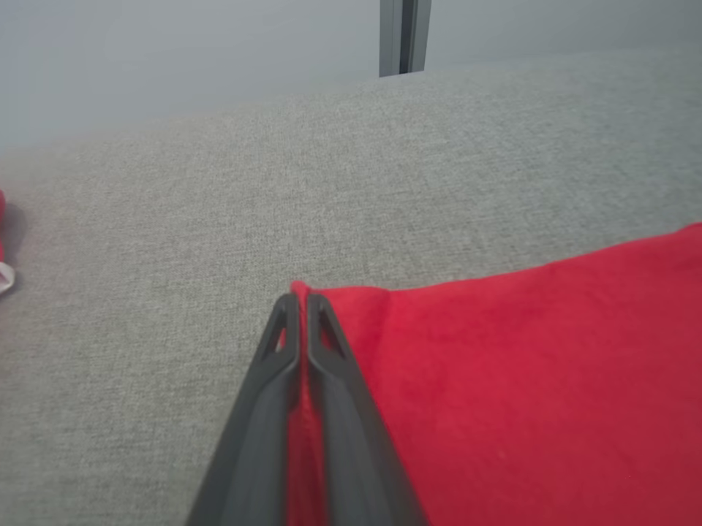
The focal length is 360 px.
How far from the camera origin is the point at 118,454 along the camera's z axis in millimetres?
99

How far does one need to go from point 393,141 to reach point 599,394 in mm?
151

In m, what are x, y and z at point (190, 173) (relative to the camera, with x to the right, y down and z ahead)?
(-0.092, -0.052, 0.200)

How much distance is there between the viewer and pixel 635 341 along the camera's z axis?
0.11 meters

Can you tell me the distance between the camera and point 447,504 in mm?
89

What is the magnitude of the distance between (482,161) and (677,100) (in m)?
0.13

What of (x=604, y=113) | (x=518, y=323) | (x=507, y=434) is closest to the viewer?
(x=507, y=434)

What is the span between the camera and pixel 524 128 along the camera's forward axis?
0.20 metres

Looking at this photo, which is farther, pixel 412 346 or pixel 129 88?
pixel 129 88

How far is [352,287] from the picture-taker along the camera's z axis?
0.13 metres

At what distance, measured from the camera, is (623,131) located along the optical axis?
196 millimetres

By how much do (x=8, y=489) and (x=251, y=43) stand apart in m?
0.55

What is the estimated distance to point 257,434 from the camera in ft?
0.20

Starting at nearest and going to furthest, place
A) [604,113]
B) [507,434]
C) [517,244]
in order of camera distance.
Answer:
[507,434], [517,244], [604,113]

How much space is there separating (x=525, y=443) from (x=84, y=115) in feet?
2.26

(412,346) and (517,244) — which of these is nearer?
(412,346)

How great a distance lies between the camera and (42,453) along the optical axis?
0.10 meters

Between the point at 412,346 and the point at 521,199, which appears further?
the point at 521,199

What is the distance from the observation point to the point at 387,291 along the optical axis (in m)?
0.13

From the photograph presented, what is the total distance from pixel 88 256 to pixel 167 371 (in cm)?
8.5

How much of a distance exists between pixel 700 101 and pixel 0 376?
36.8 centimetres

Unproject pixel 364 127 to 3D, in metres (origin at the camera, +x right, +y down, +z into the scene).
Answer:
(0.008, -0.081, 0.221)

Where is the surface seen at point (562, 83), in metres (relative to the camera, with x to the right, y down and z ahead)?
(0.133, -0.114, 0.243)
